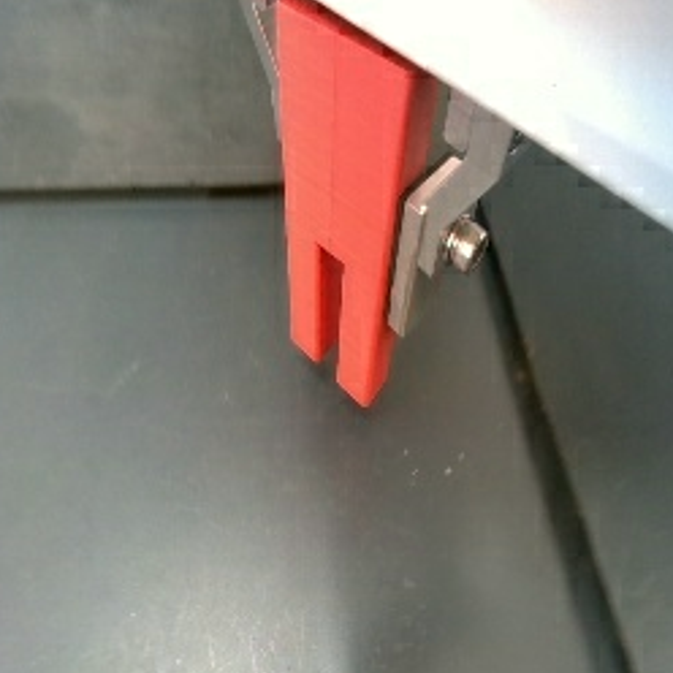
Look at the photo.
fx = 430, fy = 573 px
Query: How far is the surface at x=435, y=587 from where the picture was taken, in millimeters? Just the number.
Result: 146
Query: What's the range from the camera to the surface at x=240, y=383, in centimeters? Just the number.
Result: 18.5
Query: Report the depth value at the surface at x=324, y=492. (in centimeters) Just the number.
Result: 16.2
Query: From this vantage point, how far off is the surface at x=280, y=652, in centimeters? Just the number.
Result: 13.6
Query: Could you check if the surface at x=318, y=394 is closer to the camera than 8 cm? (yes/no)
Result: no
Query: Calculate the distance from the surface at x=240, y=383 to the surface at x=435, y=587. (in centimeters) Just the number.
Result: 9.9
